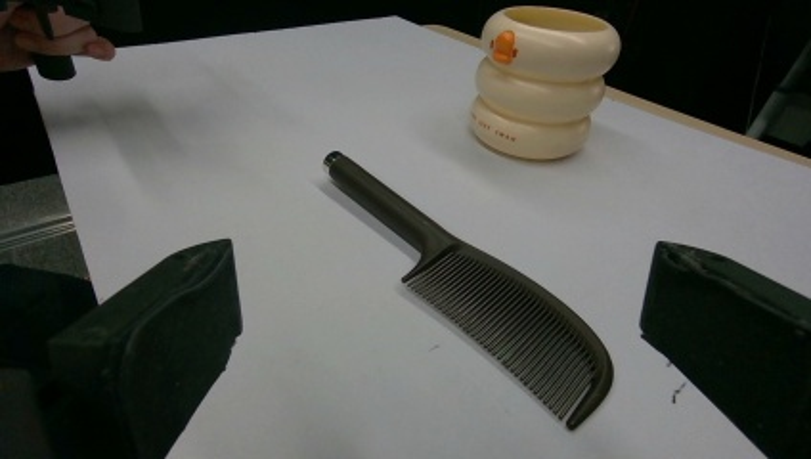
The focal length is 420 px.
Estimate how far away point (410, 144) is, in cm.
35.2
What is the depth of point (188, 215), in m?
0.265
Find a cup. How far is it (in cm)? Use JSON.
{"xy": [542, 81], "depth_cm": 29.8}
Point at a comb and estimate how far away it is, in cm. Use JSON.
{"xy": [479, 287], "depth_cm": 21.7}
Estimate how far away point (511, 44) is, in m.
0.289
